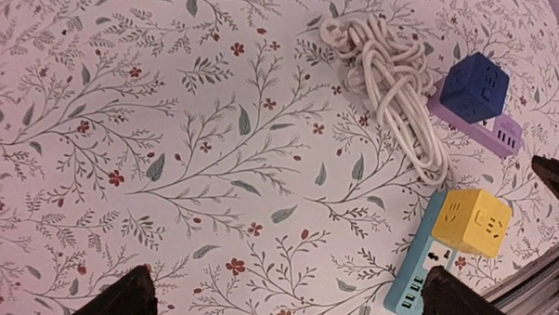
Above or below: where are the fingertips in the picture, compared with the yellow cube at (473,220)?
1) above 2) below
2
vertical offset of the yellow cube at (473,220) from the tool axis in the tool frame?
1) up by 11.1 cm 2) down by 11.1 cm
2
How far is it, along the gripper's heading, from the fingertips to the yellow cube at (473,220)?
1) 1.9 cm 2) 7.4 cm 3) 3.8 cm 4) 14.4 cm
4
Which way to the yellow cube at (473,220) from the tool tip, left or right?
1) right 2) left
1
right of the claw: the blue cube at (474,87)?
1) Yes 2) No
1
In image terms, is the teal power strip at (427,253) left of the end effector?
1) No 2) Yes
1
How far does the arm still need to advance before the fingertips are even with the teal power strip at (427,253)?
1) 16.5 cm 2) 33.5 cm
1
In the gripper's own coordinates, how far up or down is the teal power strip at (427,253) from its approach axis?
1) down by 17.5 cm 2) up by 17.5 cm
1
